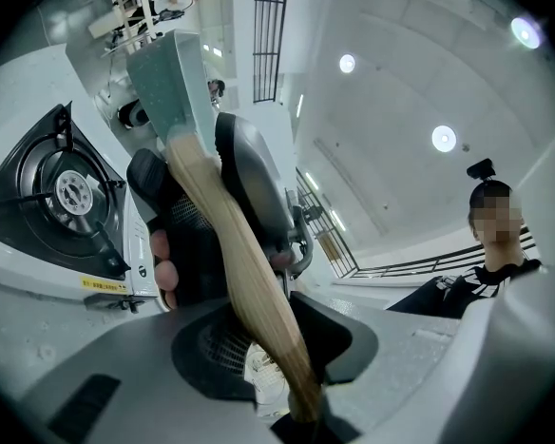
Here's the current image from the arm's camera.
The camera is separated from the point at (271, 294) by 0.07 metres.
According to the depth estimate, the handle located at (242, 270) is 0.08 metres from the camera.
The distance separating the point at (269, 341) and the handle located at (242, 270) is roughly 0.05 metres.
